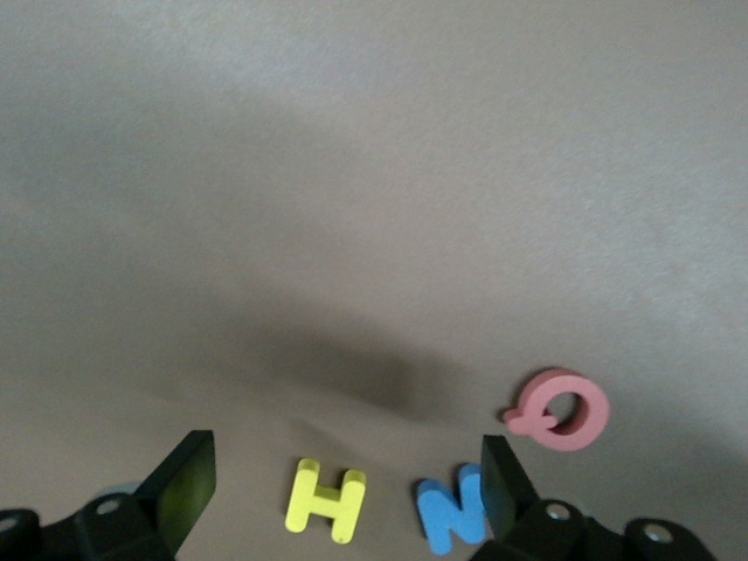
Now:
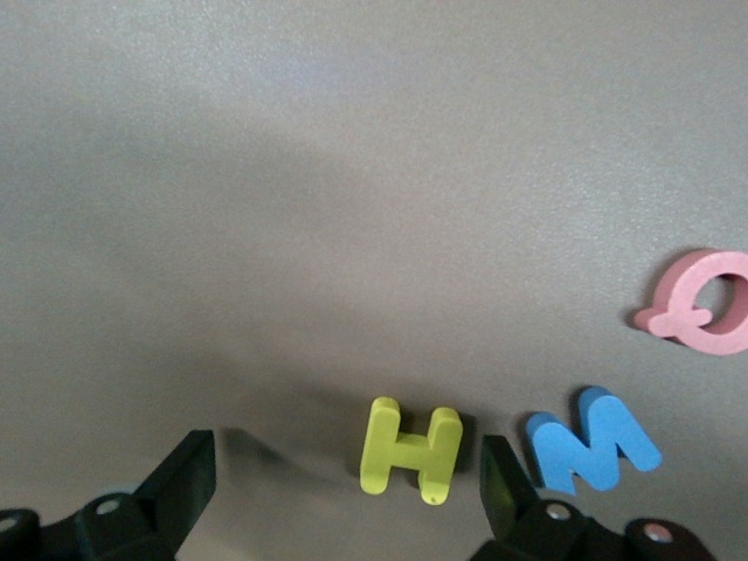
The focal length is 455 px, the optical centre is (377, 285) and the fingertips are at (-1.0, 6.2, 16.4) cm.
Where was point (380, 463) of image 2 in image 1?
[301, 510]
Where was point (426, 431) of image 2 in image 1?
[338, 486]
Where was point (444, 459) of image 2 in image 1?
[349, 512]
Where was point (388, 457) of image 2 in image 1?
[307, 506]
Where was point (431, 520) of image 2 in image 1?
[339, 554]
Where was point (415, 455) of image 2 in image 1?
[328, 506]
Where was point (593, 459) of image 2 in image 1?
[465, 520]
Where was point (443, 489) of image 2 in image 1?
[348, 533]
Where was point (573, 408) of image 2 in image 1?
[454, 479]
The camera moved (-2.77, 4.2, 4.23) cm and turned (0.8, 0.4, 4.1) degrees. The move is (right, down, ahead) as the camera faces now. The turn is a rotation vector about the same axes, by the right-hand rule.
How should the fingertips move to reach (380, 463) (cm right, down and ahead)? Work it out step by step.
Match in image 1: (301, 510)
Lens distortion: small
Corrected for the turn = (301, 510) rotated by (-0.8, -0.4, -4.1) degrees = (314, 523)
Disparity in x = 314 - 380 = -66 px
Pixels from centre = 314 - 377 = -63 px
Depth = (focal length · move right - pixels from centre · move ahead) / disparity = (455 · (-2.77) - (-63) · 4.23) / (-66) = (-1260.35 - (-266.49)) / (-66) = -993.86 / (-66) = 15.1 cm
Right of the camera = (x - centre x) · depth / focal length = (380 - 377) · 15.1 / 455 = 0.1 cm
Down from the camera = (y - centre y) · depth / focal length = (463 - 285) · 15.1 / 455 = 5.9 cm
Offset = (right, down, depth) - fingertips = (0.1, 5.9, 15.1) - (-1.0, 6.2, 16.4) = (1.1, -0.3, -1.3) cm
Would closing now pinch that exact spot? yes
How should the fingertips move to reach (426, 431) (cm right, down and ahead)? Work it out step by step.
Match in image 1: (338, 486)
Lens distortion: small
Corrected for the turn = (338, 486) rotated by (-0.8, -0.4, -4.1) degrees = (349, 496)
Disparity in x = 349 - 426 = -77 px
Pixels from centre = 349 - 377 = -28 px
Depth = (focal length · move right - pixels from centre · move ahead) / disparity = (455 · (-2.77) - (-28) · 4.23) / (-77) = (-1260.35 - (-118.44)) / (-77) = -1141.91 / (-77) = 14.8 cm
Right of the camera = (x - centre x) · depth / focal length = (426 - 377) · 14.8 / 455 = 1.6 cm
Down from the camera = (y - centre y) · depth / focal length = (431 - 285) · 14.8 / 455 = 4.7 cm
Offset = (right, down, depth) - fingertips = (1.6, 4.7, 14.8) - (-1.0, 6.2, 16.4) = (2.6, -1.5, -1.6) cm
Would closing now pinch that exact spot? maybe
